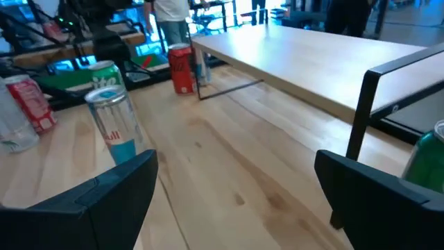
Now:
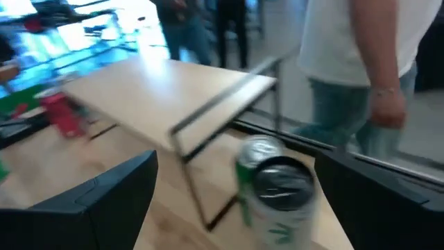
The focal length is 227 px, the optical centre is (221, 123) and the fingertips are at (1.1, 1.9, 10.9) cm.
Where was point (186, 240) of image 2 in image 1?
[304, 226]
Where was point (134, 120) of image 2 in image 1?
[281, 73]
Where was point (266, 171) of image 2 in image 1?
out of view
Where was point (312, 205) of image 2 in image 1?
out of view
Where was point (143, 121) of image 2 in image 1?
[293, 75]
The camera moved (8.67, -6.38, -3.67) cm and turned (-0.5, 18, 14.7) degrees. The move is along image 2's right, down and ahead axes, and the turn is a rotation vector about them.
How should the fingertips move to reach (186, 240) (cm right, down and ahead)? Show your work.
In image 1: (304, 226)
Lens distortion: small
Corrected for the turn = (304, 226) rotated by (0.5, -18, -14.7) degrees = (251, 202)
Disparity in x = 251 - 186 = 65 px
Pixels from centre = 251 - 221 = 30 px
Depth = (focal length · move right - pixels from centre · move ahead) / disparity = (227 · 8.67 - 30 · (-3.67)) / 65 = (1968.09 - (-110.1)) / 65 = 2078.19 / 65 = 32.0 cm
Right of the camera ≈ -5.1 cm
Down from the camera ≈ 16.6 cm
From the fingertips = (right, down, depth) - fingertips = (-5.1, 16.6, 32.0) - (1.1, 1.9, 10.9) = (-6.2, 14.7, 21.1) cm
Between the fingers? no
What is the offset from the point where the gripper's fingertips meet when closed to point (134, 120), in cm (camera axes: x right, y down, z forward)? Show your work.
In image 1: (281, 73)
Lens distortion: small
Corrected for the turn = (281, 73) rotated by (0.5, -18, -14.7) degrees = (195, 68)
Disparity in x = 195 - 134 = 61 px
Pixels from centre = 195 - 221 = -26 px
Depth = (focal length · move right - pixels from centre · move ahead) / disparity = (227 · 8.67 - (-26) · (-3.67)) / 61 = (1968.09 - 95.42) / 61 = 1872.67 / 61 = 30.7 cm
Right of the camera = (x - centre x) · depth / focal length = (134 - 221) · 30.7 / 227 = -11.8 cm
Down from the camera = (y - centre y) · depth / focal length = (120 - 123) · 30.7 / 227 = -0.4 cm
From the fingertips = (right, down, depth) - fingertips = (-11.8, -0.4, 30.7) - (1.1, 1.9, 10.9) = (-12.9, -2.3, 19.8) cm
Between the fingers? no
